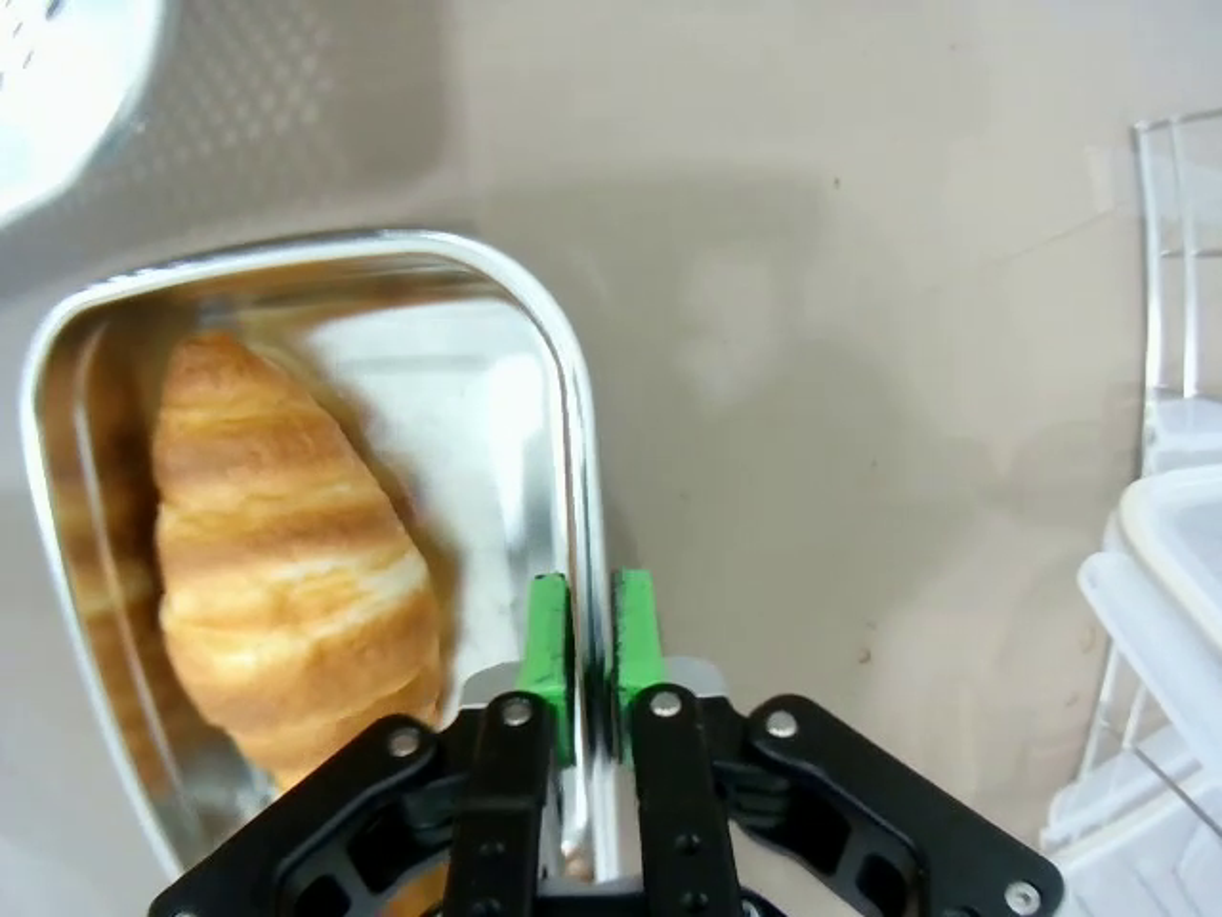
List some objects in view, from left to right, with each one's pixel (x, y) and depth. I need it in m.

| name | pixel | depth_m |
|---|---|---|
| golden brown croissant | [300, 612] | 0.134 |
| white wire rack | [1137, 830] | 0.153 |
| white plastic container | [1137, 833] | 0.152 |

